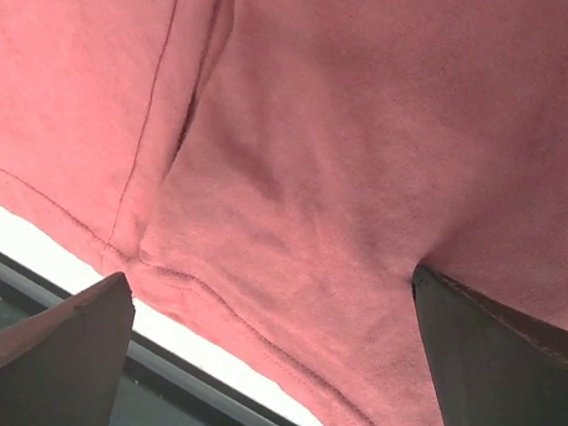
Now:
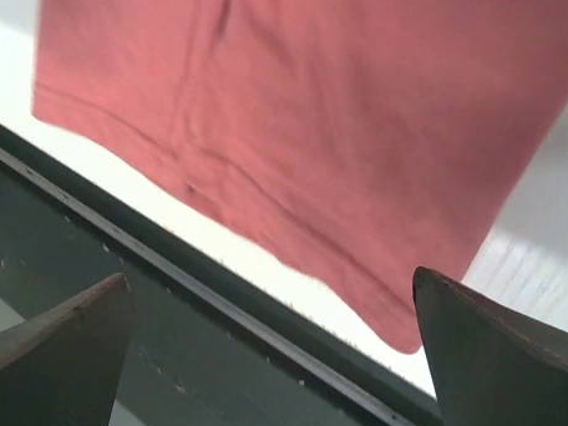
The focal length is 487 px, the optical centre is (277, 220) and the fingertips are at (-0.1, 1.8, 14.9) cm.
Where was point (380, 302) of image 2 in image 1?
out of view
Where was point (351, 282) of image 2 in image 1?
[339, 416]
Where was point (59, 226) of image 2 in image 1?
out of view
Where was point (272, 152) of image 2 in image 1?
[249, 281]
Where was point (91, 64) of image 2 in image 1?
out of view
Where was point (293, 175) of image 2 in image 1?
[275, 305]
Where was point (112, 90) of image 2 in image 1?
[28, 158]
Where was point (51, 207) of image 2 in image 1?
out of view
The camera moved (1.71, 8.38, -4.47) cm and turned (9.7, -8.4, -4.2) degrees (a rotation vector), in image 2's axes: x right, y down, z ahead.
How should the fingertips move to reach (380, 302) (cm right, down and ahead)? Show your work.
Same point in image 1: out of view, so can't triangulate
Estimated depth ~ 21.8 cm
Right of the camera = (x - centre x) * depth / focal length = (380 - 277) * 21.8 / 487 = 4.6 cm
Down from the camera = (y - centre y) * depth / focal length = (302 - 220) * 21.8 / 487 = 3.7 cm
Offset = (right, down, depth) - fingertips = (4.6, 3.7, 21.8) - (-0.1, 1.8, 14.9) = (4.7, 1.9, 6.9) cm
Between the fingers? no
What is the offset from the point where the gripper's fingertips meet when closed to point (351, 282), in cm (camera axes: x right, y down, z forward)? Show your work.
Same point in image 1: (339, 416)
Lens distortion: small
Corrected for the turn = (339, 416) rotated by (-9.7, 8.4, 4.2) degrees = (403, 535)
Disparity in y = 535 - 282 = 253 px
Pixels from centre = 535 - 220 = 315 px
Depth = (focal length * move down - pixels from centre * move ahead) / disparity = (487 * 8.38 - 315 * (-4.47)) / 253 = (4081.06 - (-1408.05)) / 253 = 5489.11 / 253 = 21.7 cm
Right of the camera = (x - centre x) * depth / focal length = (351 - 277) * 21.7 / 487 = 3.3 cm
Down from the camera = (y - centre y) * depth / focal length = (282 - 220) * 21.7 / 487 = 2.8 cm
Offset = (right, down, depth) - fingertips = (3.3, 2.8, 21.7) - (-0.1, 1.8, 14.9) = (3.4, 1.0, 6.8) cm
Between the fingers? no
